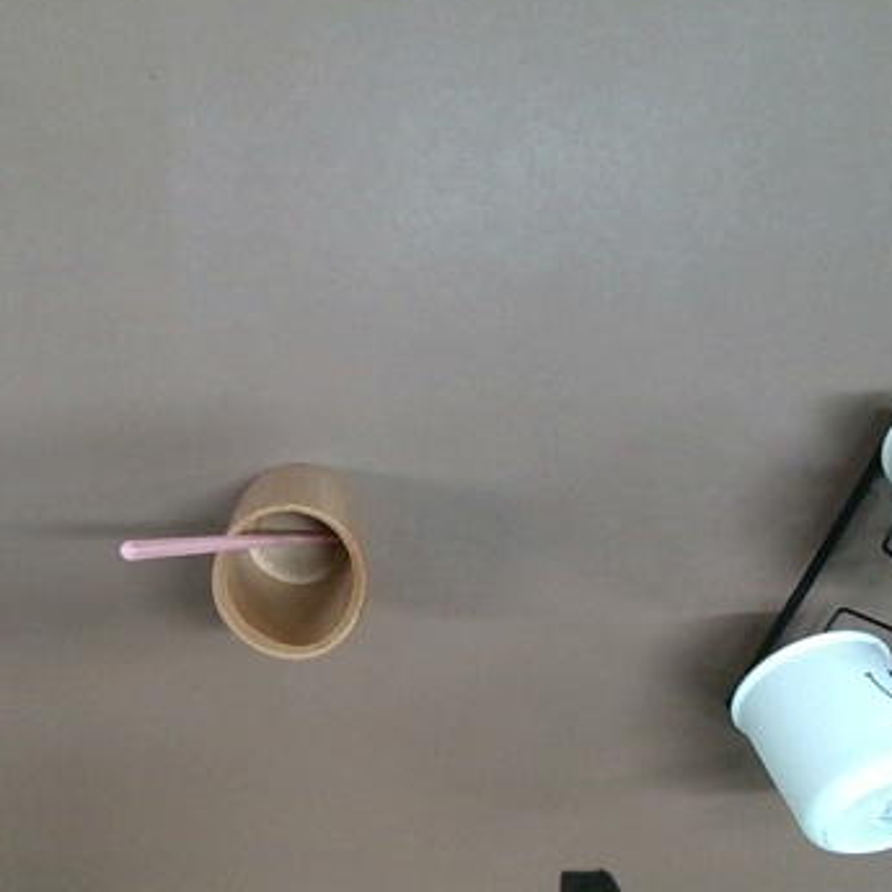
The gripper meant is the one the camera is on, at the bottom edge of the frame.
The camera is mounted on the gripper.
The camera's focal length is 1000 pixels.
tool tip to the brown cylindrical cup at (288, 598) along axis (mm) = 410
